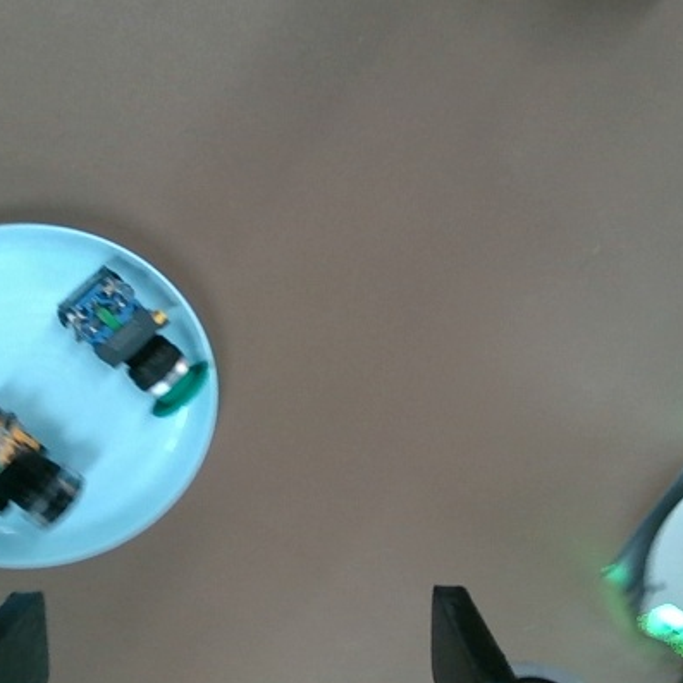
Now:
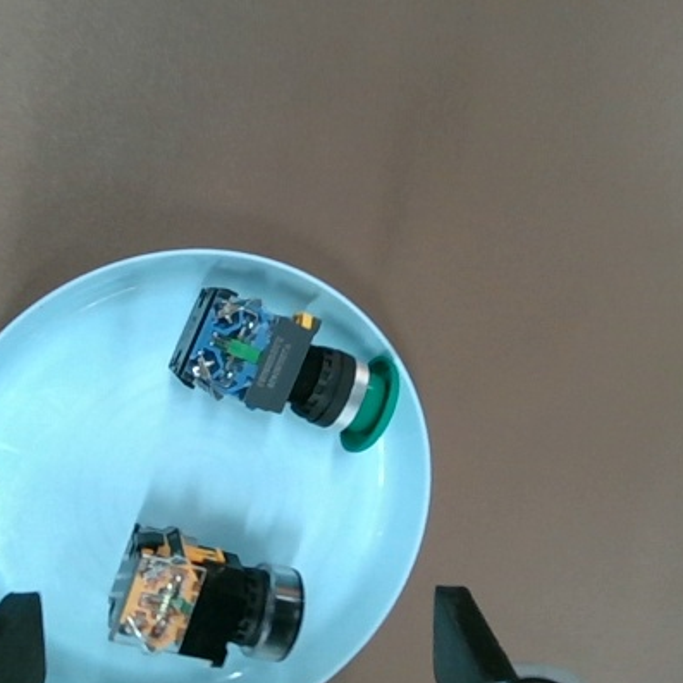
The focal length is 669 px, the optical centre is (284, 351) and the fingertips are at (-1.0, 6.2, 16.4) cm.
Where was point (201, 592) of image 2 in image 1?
[13, 462]
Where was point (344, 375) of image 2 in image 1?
[168, 363]
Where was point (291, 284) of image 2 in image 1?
[163, 290]
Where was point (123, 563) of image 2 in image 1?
out of view
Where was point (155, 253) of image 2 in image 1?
[79, 231]
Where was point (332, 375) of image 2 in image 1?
[161, 360]
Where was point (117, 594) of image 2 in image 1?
out of view
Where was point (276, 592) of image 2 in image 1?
[61, 484]
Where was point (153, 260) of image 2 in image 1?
[77, 235]
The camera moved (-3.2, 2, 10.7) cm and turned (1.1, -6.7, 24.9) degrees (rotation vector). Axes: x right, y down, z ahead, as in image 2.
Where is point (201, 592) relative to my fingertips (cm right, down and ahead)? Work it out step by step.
In image 1: (13, 462)
Lens distortion: small
Corrected for the turn = (13, 462) rotated by (-1.1, 6.7, -24.9) degrees = (168, 555)
Parallax in y = 555 - 592 = -37 px
Pixels from centre = 555 - 351 = 204 px
Depth = (focal length * move down - pixels from centre * move ahead) / parallax = (669 * 2 - 204 * 10.7) / (-37) = (1338 - 2182.8) / (-37) = -844.8 / (-37) = 22.8 cm
Right of the camera = (x - centre x) * depth / focal length = (201 - 284) * 22.8 / 669 = -2.8 cm
Down from the camera = (y - centre y) * depth / focal length = (592 - 351) * 22.8 / 669 = 8.2 cm
From the fingertips = (right, down, depth) - fingertips = (-2.8, 8.2, 22.8) - (-1.0, 6.2, 16.4) = (-1.8, 2.0, 6.4) cm
Between the fingers? no
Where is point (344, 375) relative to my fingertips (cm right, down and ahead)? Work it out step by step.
In image 1: (168, 363)
Lens distortion: small
Corrected for the turn = (168, 363) rotated by (-1.1, 6.7, -24.9) degrees = (263, 406)
Parallax in x = 263 - 344 = -81 px
Pixels from centre = 263 - 284 = -21 px
Depth = (focal length * move right - pixels from centre * move ahead) / parallax = (669 * (-3.2) - (-21) * 10.7) / (-81) = (-2140.8 - (-224.7)) / (-81) = -1916.1 / (-81) = 23.7 cm
Right of the camera = (x - centre x) * depth / focal length = (344 - 284) * 23.7 / 669 = 2.1 cm
Down from the camera = (y - centre y) * depth / focal length = (375 - 351) * 23.7 / 669 = 0.9 cm
From the fingertips = (right, down, depth) - fingertips = (2.1, 0.9, 23.7) - (-1.0, 6.2, 16.4) = (3.1, -5.3, 7.3) cm
Between the fingers? no
